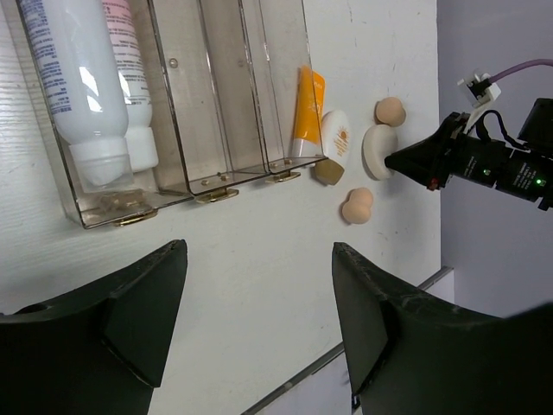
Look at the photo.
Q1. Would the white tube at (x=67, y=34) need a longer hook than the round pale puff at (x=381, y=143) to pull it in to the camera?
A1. no

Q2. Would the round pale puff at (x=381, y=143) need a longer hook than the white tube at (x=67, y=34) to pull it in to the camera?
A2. yes

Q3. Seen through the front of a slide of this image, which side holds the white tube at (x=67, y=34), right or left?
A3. left

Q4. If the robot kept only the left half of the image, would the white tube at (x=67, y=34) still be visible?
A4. yes

